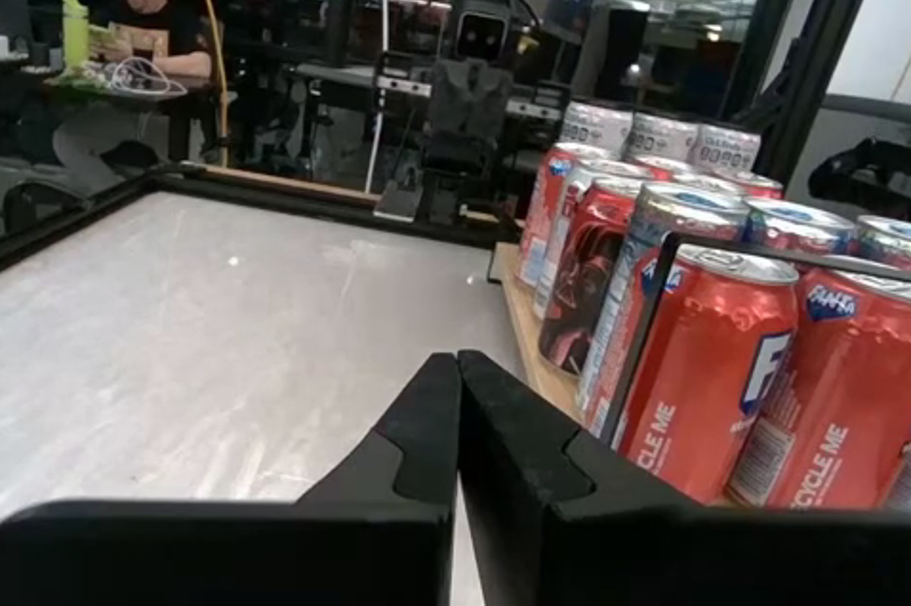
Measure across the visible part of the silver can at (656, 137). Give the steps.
True span ~ 5.3 cm
Endpoints: (632, 134), (694, 144)
Span in pixels = sqrt((694 - 632)**2 + (144 - 134)**2) = 63 px
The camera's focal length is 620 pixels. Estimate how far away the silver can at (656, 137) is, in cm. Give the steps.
Distance = focal length * true span / span in pixels = 620 * 5.3 / 63 = 52.2 cm
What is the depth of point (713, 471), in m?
0.260
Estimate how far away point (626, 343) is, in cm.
29.1
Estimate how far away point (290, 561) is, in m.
0.036
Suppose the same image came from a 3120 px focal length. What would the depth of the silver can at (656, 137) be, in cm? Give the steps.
Distance = focal length * true span / span in pixels = 3120 * 5.3 / 63 = 262.5 cm
